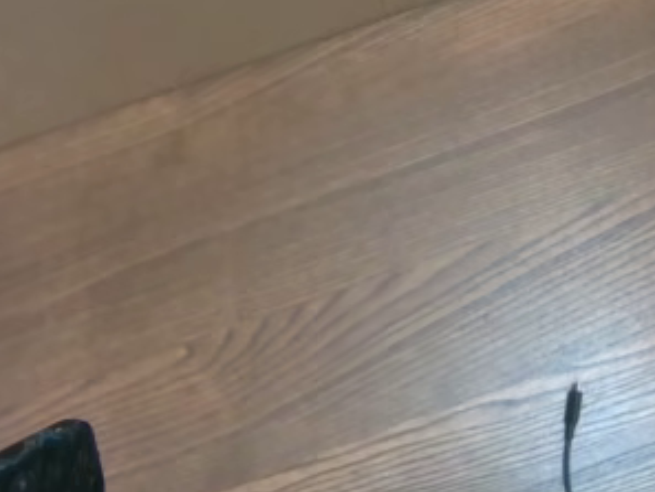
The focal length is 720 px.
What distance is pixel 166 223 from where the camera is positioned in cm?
67.4

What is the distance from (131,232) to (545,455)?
40.6cm

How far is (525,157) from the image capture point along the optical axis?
1.980ft

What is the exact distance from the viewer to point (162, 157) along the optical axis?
27.65 inches

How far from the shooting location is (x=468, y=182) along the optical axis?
0.611 m

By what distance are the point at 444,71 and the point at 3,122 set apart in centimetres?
41.4

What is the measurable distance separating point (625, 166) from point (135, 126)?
458mm

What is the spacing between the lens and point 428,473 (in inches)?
21.02

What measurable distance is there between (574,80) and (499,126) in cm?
8.3

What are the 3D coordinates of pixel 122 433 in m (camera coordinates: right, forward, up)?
(-0.158, 0.612, -0.148)

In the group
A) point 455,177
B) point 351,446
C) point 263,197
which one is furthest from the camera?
point 263,197

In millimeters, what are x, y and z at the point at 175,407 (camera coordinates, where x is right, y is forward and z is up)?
(-117, 608, -127)

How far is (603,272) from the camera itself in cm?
54.9

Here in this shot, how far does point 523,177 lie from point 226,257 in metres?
0.266

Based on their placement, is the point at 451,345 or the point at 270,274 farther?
the point at 270,274

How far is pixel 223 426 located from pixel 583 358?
0.936 ft

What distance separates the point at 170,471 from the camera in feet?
1.935

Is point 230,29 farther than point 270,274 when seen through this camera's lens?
Yes

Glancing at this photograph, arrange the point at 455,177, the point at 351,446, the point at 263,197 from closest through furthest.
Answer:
the point at 351,446
the point at 455,177
the point at 263,197

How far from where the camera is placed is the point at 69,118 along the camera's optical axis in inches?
29.04

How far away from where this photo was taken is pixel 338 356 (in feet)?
1.924

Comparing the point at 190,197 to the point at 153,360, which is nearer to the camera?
the point at 153,360

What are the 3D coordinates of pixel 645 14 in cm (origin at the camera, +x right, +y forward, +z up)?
(29.6, 62.3, 21.8)
